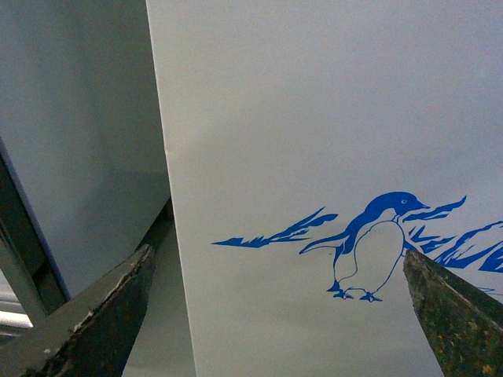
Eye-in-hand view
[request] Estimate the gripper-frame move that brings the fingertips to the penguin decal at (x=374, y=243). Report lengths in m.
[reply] right: 0.099m; down: 0.106m; forward: 0.137m
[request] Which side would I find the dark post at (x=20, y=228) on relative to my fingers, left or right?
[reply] left
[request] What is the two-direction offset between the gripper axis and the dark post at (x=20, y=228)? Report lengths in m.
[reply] left: 0.307m; down: 0.171m
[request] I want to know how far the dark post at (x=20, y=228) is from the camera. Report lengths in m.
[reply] approx. 0.401m
